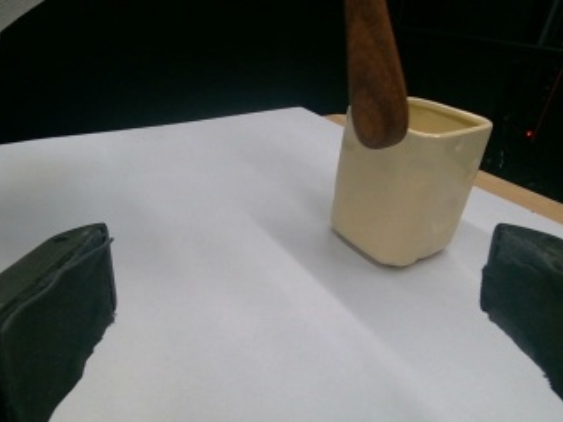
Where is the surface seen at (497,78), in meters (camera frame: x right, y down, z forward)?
(0.791, -0.489, 1.432)

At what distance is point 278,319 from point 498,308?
0.173 m

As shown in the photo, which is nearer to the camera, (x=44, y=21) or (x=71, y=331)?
(x=71, y=331)

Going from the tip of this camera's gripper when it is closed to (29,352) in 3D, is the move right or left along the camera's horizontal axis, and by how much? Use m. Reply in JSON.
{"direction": "left", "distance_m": 0.044}

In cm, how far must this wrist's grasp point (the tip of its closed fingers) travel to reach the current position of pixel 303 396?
12.7

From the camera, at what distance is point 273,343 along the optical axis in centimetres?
22.9

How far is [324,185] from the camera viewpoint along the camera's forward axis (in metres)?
0.416

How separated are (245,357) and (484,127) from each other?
215 mm

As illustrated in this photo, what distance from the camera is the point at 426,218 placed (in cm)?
27.4

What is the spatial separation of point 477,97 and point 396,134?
1.497 metres

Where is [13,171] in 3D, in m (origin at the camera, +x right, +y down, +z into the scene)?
(-0.282, -0.042, 0.387)

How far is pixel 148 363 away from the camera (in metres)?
0.210

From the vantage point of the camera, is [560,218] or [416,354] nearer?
[416,354]

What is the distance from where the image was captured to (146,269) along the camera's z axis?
276 mm

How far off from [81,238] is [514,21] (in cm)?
163.3

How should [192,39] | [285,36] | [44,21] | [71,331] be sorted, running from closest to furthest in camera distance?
[71,331] → [44,21] → [192,39] → [285,36]

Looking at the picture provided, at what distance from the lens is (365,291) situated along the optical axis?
10.85 inches

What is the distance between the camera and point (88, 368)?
0.204m

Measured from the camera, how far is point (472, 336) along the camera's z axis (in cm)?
24.7

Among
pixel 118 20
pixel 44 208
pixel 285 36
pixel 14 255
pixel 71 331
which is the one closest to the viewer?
pixel 71 331

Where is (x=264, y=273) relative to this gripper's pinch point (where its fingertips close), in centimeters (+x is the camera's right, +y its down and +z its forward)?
(-1.7, 4.0, 17.2)

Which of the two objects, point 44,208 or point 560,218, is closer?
point 44,208

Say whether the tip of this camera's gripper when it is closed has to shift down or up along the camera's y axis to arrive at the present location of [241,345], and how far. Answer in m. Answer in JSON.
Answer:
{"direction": "down", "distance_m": 0.074}

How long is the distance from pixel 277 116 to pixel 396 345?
0.443 metres

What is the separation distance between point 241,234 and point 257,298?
7.7 centimetres

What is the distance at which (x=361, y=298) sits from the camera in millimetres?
269

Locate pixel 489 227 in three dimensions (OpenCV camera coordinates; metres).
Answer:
(0.196, 0.016, 0.367)
